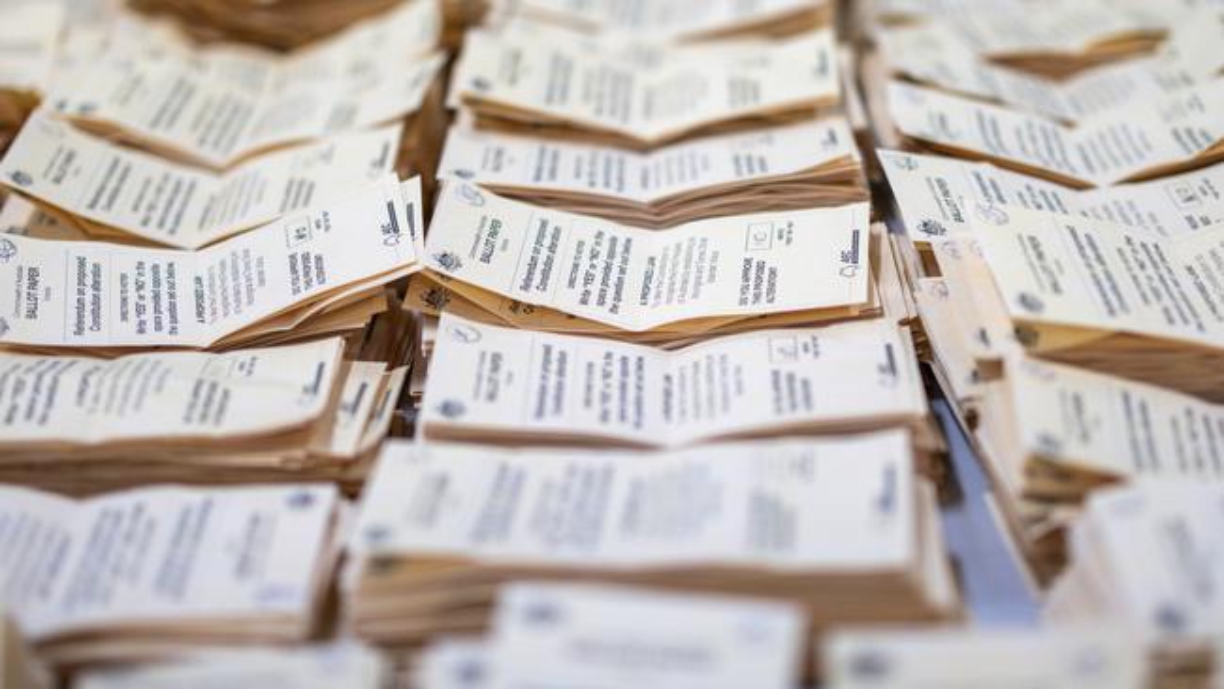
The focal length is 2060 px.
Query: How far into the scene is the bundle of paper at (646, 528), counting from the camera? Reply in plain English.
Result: The camera is separated from the bundle of paper at (646, 528) by 75.6 cm.
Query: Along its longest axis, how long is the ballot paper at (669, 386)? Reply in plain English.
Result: Measured end to end, the ballot paper at (669, 386) is approximately 20.2 cm.
